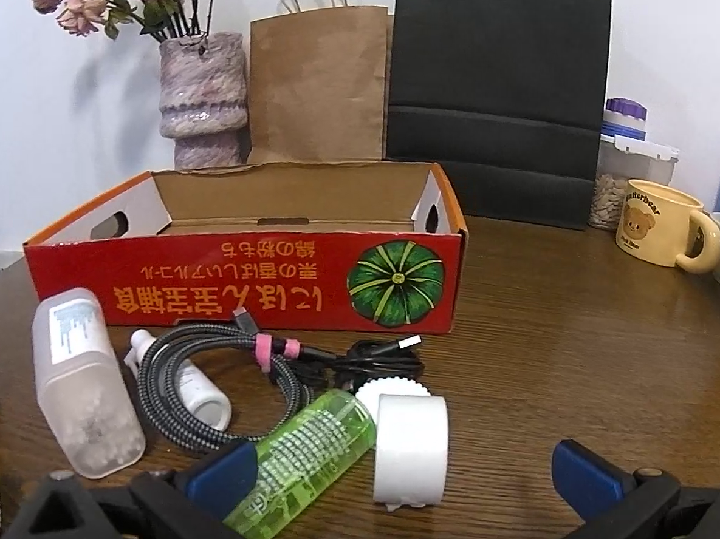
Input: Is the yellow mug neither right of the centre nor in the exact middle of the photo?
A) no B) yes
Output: A
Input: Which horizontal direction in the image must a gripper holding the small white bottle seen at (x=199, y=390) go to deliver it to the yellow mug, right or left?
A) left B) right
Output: B
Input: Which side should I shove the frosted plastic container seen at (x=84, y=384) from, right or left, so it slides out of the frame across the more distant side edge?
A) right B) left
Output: B
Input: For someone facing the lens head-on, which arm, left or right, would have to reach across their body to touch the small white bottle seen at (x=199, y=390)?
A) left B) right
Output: A
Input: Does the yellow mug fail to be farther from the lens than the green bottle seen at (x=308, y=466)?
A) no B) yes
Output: A
